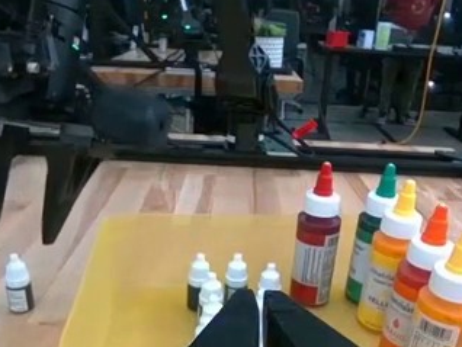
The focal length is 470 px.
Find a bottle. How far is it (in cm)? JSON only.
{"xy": [18, 286], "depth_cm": 36.7}
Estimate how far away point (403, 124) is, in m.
4.469
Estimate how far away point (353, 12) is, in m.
3.969
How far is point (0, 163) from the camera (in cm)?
33.9
